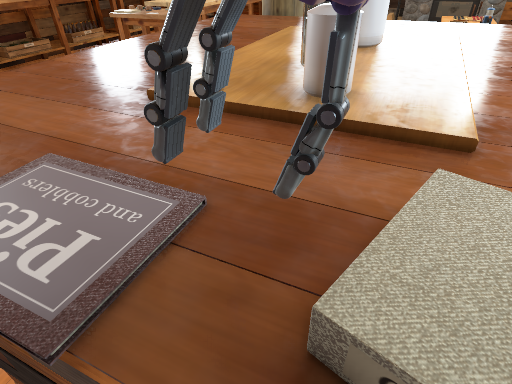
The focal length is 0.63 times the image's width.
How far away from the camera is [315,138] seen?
0.637ft

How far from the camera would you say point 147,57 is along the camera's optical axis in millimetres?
180

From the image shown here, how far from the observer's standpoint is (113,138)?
519mm

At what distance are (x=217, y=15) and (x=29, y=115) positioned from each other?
0.561 m

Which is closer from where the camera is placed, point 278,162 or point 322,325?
point 322,325

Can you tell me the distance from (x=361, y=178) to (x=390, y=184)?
0.035 meters

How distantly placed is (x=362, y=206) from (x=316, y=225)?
6.4 cm

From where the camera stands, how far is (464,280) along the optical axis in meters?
0.215

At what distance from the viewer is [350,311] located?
0.198m

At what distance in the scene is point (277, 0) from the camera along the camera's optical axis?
1.626 metres

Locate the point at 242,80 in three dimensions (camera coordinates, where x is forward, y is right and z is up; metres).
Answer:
(0.685, -0.028, 0.235)

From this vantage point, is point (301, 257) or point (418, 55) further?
point (418, 55)

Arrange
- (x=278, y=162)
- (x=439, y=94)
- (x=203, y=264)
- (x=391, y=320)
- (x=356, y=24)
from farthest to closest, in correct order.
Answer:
(x=439, y=94)
(x=278, y=162)
(x=203, y=264)
(x=391, y=320)
(x=356, y=24)

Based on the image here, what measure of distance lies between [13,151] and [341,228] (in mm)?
488

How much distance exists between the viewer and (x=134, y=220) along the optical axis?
13.06 inches

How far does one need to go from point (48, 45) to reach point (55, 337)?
552.7 cm

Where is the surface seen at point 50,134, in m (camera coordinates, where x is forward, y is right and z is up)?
(0.536, -0.339, 0.095)

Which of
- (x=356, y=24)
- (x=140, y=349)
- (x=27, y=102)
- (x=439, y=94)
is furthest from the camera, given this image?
(x=27, y=102)

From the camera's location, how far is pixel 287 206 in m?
0.365

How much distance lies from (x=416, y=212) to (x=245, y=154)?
254mm

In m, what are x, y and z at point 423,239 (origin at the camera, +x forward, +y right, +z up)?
(0.247, 0.127, -0.036)

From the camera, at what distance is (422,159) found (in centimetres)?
44.4
